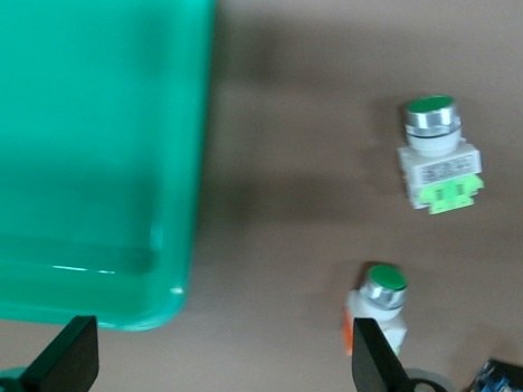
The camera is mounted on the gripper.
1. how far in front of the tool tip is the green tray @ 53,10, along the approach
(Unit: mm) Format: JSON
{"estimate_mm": 82}
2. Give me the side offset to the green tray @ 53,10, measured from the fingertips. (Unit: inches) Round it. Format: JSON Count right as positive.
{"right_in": -4}
